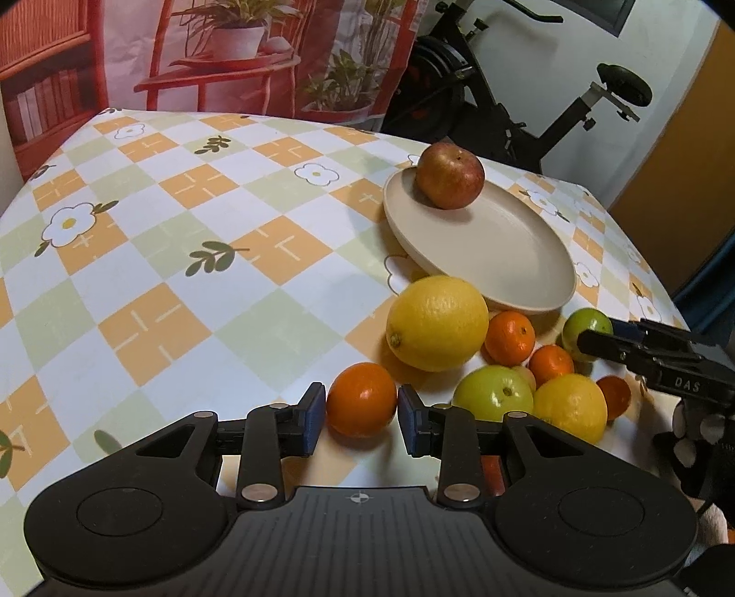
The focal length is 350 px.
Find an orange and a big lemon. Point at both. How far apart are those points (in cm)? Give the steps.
Orange: at (362, 398), depth: about 14.3 cm
Big lemon: at (437, 324), depth: about 17.7 cm
Gap across the image: about 5.0 cm
Depth gap = 17.7 - 14.3 = 3.4 cm
Total distance = sqrt(gap across the image^2 + depth gap^2) = sqrt(5.0^2 + 3.4^2) = 6.0 cm
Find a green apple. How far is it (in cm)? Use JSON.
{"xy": [494, 395], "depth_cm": 16.7}
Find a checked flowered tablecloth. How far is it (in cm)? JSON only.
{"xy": [184, 257], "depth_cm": 21.9}
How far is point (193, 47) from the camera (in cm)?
50.4
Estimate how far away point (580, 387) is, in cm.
16.8
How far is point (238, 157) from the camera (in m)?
0.309
